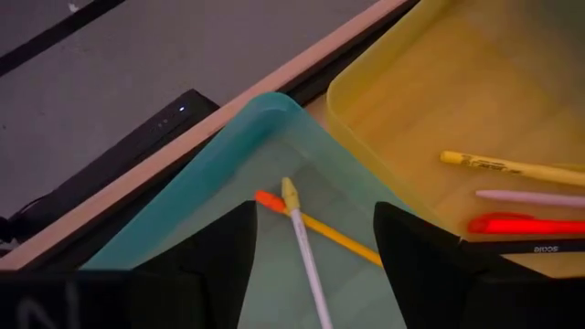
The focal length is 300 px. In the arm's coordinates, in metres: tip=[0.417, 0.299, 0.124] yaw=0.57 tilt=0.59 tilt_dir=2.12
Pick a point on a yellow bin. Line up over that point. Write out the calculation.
Yellow bin: pixel (463, 85)
Where the gripper would land: (307, 230)
Gap right in the image ≈ 0.132 m
Gap up in the image ≈ 0.117 m
Image right, in the arm's axes = (cos(yaw), sin(yaw)) = (cos(0.57), sin(0.57)) = (0.842, 0.540)
Image up, in the arm's axes = (-sin(yaw), cos(yaw)) = (-0.540, 0.842)
Move = gap right * image right + gap up * image up = 0.132 * (0.842, 0.540) + 0.117 * (-0.540, 0.842) = (0.048, 0.170) m
Goal = tip + move = (0.417, 0.299) + (0.048, 0.170) = (0.465, 0.469) m
Length of the move = sqrt(0.048^2 + 0.170^2) = 0.177 m
Lined up already (within 0.02 m)? 0.177 >= 0.02, so no
